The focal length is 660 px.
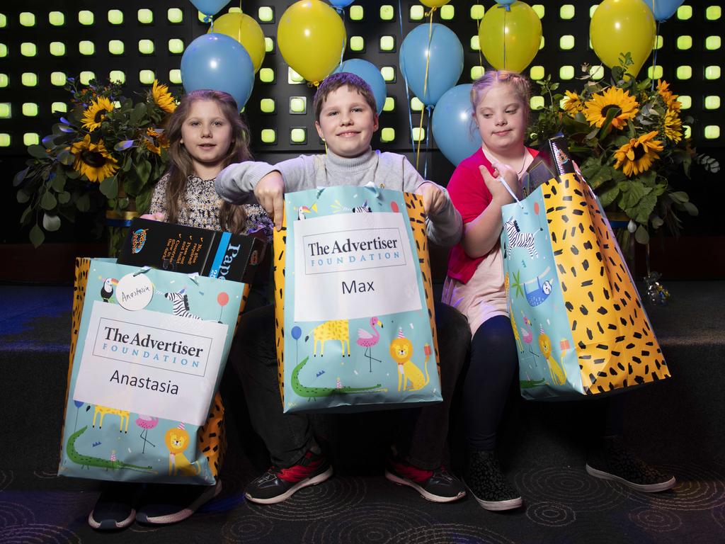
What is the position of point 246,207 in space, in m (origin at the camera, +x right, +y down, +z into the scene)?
(-0.28, -0.15, 1.56)

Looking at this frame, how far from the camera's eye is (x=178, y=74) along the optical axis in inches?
103

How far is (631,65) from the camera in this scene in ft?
6.87

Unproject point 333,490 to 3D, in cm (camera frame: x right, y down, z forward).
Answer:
(-6, 43, 130)

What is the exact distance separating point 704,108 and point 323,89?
6.50 ft

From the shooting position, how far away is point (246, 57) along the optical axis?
6.68ft

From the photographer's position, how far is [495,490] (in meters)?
1.20

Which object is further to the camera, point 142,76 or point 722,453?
point 142,76

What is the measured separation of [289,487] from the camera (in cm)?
127

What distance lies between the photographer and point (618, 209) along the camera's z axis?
1769 mm

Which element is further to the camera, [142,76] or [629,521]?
[142,76]

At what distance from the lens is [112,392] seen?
3.47 feet

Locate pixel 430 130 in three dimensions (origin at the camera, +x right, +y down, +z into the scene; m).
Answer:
(0.27, -0.57, 2.64)

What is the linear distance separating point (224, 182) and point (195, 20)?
159 cm

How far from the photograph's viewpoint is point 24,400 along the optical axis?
141 cm

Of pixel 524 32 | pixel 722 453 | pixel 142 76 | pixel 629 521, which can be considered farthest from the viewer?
pixel 142 76

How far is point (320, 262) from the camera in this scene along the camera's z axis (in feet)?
3.33

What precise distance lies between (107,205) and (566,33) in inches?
73.7

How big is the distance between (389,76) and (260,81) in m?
0.51

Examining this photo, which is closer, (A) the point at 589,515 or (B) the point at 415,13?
(A) the point at 589,515

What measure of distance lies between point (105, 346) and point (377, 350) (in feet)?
1.46

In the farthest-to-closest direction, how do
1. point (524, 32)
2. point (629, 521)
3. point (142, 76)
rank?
point (142, 76), point (524, 32), point (629, 521)

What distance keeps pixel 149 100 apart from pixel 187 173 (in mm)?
342
